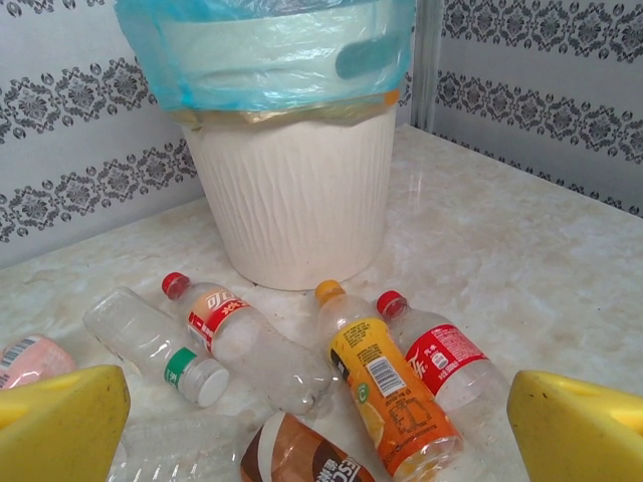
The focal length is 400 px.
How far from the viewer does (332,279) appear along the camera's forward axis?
0.480 meters

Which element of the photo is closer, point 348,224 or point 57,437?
point 57,437

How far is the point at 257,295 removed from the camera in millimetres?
486

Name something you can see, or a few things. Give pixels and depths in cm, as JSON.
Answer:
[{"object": "bin", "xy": [296, 191], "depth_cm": 39.5}, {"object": "orange-label bottle", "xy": [387, 387], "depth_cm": 30.6}, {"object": "brown-label bottle", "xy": [301, 457], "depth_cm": 27.0}, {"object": "red-label bottle", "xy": [447, 356], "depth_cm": 32.6}]

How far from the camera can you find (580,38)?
58.2cm

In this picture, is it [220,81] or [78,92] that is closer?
[220,81]

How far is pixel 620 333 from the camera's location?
1.291 feet

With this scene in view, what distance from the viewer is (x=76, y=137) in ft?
1.828

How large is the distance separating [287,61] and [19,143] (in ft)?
1.418

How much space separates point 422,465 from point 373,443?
62mm

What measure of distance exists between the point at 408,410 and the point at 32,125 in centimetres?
57.6

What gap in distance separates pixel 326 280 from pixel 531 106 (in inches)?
20.55

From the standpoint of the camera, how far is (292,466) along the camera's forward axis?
267 mm

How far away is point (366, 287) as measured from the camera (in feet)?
1.575

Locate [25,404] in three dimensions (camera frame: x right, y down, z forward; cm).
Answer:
(-5.3, 2.9, 7.2)

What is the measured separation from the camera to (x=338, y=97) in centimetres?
33.3

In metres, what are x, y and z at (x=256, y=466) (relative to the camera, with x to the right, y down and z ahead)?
(-0.040, 0.155, 0.273)

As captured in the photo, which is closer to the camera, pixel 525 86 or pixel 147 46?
pixel 147 46
